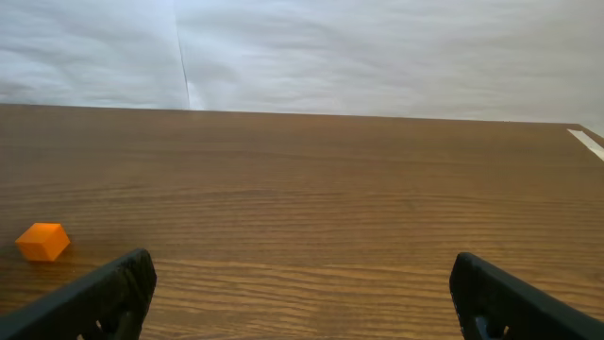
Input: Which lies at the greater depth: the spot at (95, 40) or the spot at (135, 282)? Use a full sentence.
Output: Ranking the spot at (95, 40) and the spot at (135, 282) by depth, the farther comes out as the spot at (95, 40).
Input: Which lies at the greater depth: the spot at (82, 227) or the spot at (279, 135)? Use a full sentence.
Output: Checking the spot at (82, 227) against the spot at (279, 135), the farther from the camera turns out to be the spot at (279, 135).
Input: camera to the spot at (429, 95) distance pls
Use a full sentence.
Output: By my estimate, the spot at (429, 95) is 61.3 cm from the camera.
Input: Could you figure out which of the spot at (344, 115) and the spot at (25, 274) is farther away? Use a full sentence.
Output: Ranking the spot at (344, 115) and the spot at (25, 274) by depth, the farther comes out as the spot at (344, 115).
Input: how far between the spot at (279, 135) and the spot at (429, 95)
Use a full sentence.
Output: The real-world distance between the spot at (279, 135) and the spot at (429, 95) is approximately 31.3 cm.
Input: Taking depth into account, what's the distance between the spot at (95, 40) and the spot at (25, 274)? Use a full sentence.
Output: The distance of the spot at (95, 40) from the spot at (25, 274) is about 45.2 cm.
